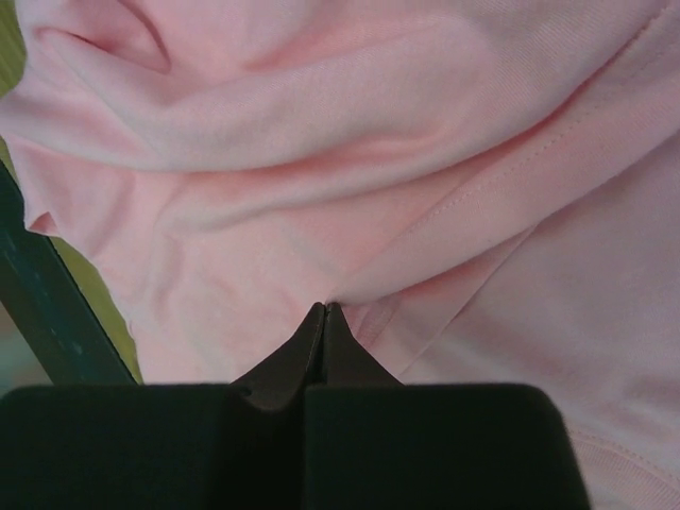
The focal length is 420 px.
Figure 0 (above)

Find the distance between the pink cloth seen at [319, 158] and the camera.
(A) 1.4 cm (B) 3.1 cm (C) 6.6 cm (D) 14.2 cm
(D) 14.2 cm
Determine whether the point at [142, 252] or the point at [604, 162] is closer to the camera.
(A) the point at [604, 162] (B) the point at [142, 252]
(A) the point at [604, 162]
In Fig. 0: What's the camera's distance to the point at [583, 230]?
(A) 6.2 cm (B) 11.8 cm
(B) 11.8 cm
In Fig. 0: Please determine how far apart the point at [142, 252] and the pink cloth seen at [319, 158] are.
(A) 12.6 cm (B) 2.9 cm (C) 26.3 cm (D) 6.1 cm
(A) 12.6 cm
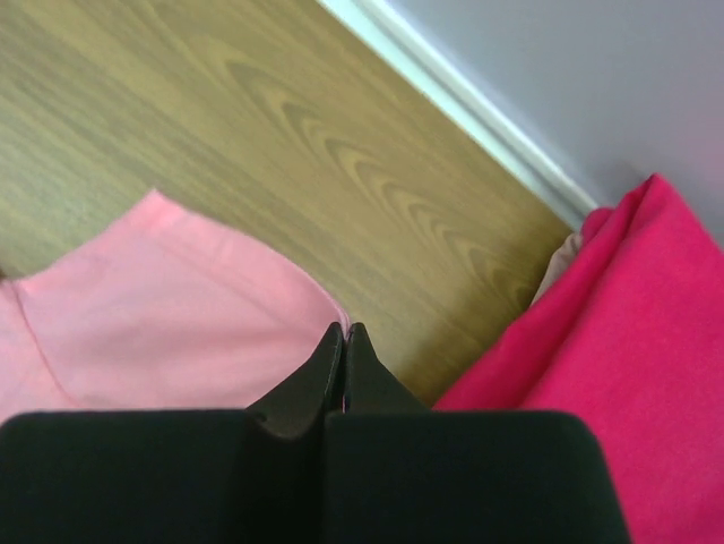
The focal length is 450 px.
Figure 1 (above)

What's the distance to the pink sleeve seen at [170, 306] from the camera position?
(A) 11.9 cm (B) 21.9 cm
(B) 21.9 cm
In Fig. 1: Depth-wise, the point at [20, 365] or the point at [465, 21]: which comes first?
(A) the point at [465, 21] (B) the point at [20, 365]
(B) the point at [20, 365]
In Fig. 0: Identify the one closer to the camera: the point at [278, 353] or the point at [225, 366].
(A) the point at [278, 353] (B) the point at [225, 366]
(A) the point at [278, 353]
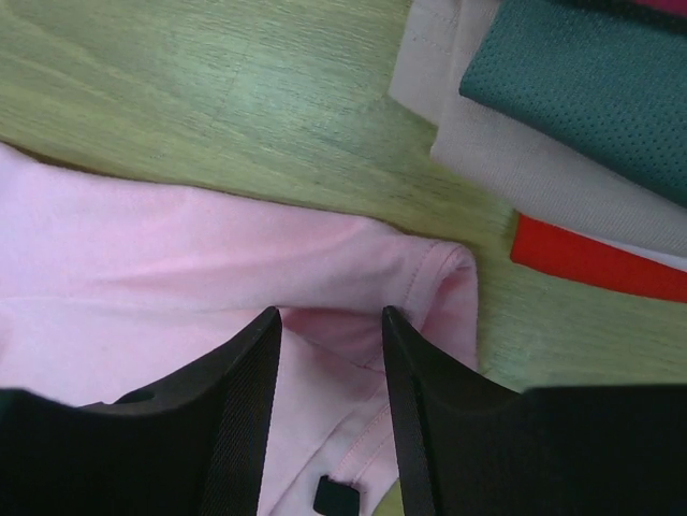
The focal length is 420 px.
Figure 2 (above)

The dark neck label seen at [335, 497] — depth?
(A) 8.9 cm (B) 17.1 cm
(B) 17.1 cm
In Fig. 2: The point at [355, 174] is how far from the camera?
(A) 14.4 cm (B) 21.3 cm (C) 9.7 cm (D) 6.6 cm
(A) 14.4 cm
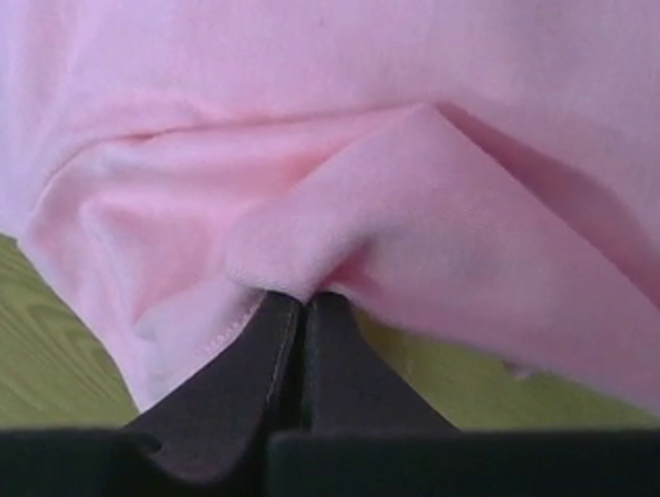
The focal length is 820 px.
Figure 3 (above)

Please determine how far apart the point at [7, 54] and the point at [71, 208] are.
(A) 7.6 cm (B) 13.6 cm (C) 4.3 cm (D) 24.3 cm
(C) 4.3 cm
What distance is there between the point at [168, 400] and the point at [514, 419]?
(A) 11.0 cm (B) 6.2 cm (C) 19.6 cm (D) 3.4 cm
(A) 11.0 cm
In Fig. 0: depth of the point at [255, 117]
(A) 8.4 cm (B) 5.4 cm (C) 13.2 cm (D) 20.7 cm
(C) 13.2 cm
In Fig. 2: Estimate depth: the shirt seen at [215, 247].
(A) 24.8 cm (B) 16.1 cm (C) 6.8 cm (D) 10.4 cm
(B) 16.1 cm
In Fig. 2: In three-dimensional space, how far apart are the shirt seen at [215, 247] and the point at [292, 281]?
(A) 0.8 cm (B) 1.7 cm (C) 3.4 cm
(C) 3.4 cm
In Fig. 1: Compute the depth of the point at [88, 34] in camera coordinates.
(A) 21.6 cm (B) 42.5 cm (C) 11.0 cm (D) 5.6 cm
(A) 21.6 cm
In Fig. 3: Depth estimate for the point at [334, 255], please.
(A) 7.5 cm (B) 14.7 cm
(B) 14.7 cm
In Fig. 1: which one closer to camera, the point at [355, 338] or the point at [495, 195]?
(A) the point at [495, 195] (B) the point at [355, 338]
(B) the point at [355, 338]
